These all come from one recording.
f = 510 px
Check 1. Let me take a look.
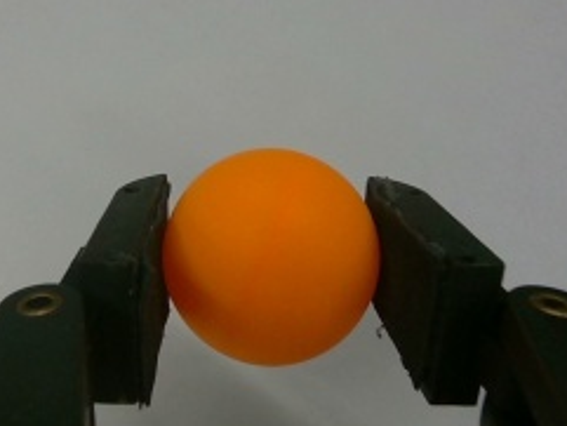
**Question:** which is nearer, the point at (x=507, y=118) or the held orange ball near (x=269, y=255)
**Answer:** The held orange ball near (x=269, y=255)

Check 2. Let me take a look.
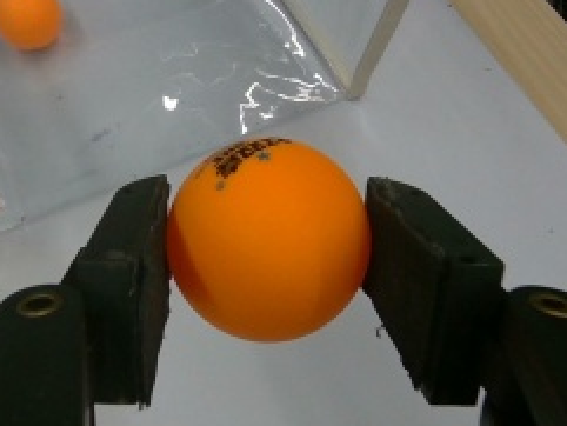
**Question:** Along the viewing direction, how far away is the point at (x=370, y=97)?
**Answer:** 32.9 cm

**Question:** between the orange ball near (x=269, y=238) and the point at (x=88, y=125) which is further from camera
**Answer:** The point at (x=88, y=125)

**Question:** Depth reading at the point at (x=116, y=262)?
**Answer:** 6.7 cm

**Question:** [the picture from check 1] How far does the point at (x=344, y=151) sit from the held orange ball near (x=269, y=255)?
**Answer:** 12.3 cm

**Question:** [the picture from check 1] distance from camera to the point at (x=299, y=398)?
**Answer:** 15.2 cm

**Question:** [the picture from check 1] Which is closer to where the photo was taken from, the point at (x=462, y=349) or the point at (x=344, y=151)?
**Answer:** The point at (x=462, y=349)

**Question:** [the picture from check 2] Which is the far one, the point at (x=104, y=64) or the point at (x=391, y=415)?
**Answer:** The point at (x=104, y=64)

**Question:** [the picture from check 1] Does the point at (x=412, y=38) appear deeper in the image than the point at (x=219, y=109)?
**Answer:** Yes

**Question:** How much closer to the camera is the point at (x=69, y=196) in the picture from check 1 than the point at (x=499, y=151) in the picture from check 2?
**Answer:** 16.0 cm

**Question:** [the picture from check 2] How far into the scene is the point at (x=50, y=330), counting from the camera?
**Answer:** 6.0 cm

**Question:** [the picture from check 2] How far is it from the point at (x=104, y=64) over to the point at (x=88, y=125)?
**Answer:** 4.5 cm

